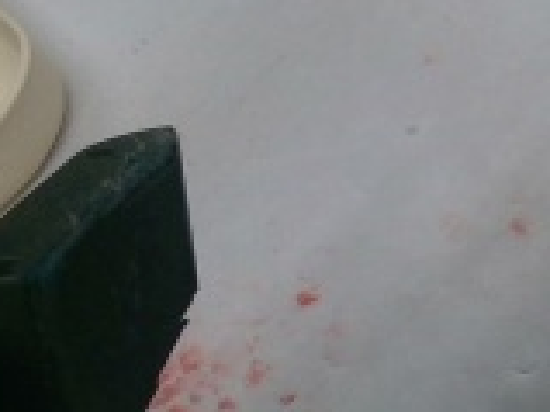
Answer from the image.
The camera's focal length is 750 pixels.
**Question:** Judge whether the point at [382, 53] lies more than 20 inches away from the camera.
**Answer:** nope

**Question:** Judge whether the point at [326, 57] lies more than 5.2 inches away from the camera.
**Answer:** yep

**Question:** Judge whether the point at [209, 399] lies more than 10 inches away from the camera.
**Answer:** nope

